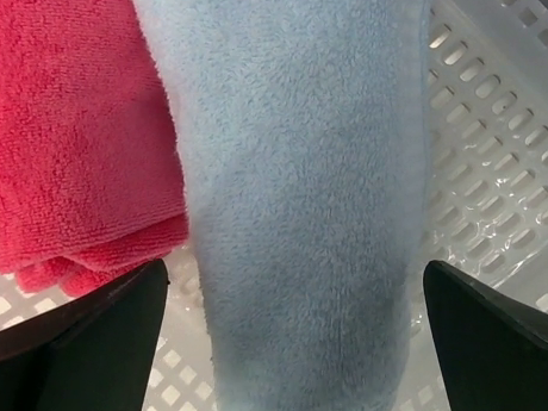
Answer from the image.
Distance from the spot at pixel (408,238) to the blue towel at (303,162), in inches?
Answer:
1.6 inches
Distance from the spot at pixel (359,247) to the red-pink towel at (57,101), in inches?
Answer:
4.2 inches
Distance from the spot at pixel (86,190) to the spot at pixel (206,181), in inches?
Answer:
2.1 inches
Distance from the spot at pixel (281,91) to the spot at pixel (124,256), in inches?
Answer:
3.6 inches
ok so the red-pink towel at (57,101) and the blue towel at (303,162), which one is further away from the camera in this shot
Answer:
the red-pink towel
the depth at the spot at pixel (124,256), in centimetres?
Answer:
17.0 centimetres
